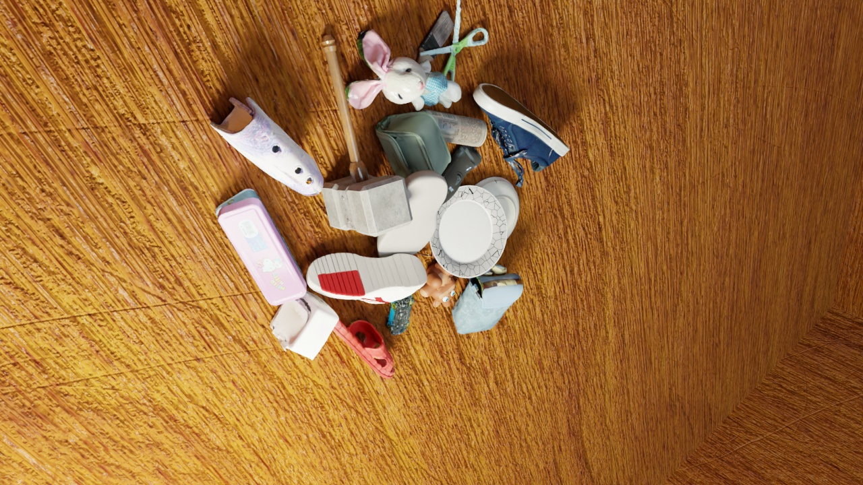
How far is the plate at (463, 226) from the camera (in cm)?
127.2
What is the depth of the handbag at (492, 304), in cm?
137.2
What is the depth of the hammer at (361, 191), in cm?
101.5
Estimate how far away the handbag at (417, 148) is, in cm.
110.9
